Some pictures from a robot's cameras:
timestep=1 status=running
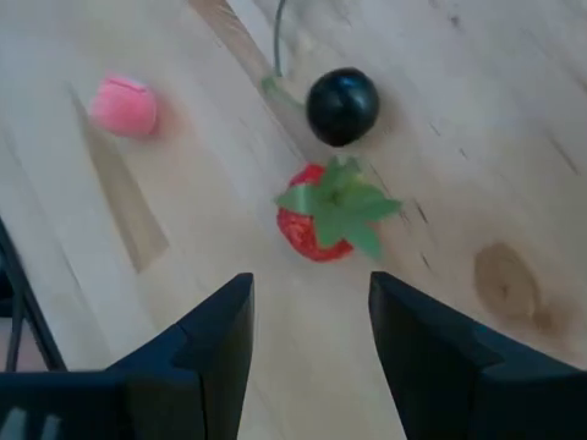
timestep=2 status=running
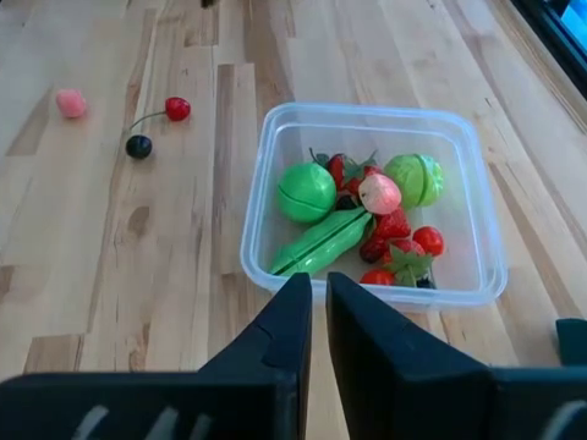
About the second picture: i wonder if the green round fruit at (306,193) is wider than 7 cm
No.
